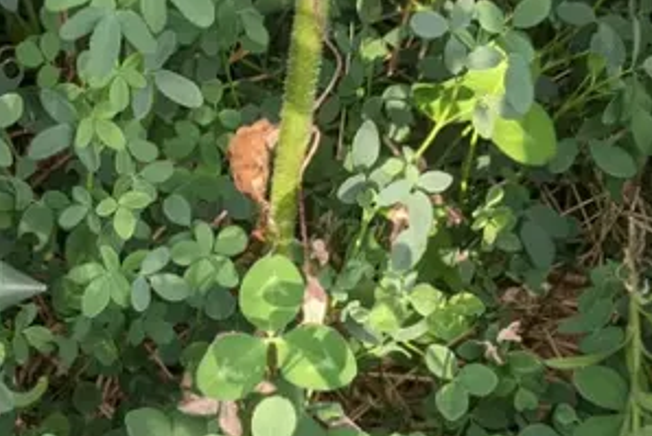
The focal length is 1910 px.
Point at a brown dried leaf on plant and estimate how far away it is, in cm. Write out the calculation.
Pixel: (252, 161)
Edges: (257, 121), (261, 220)
Apparent size = sqrt((261 - 257)**2 + (220 - 121)**2) = 99 px
True size ~ 4.1 cm
Depth = focal length * true size / apparent size = 1910 * 4.1 / 99 = 79.1 cm
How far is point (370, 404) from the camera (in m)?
0.82
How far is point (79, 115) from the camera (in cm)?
78.8
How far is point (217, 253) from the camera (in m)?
0.78
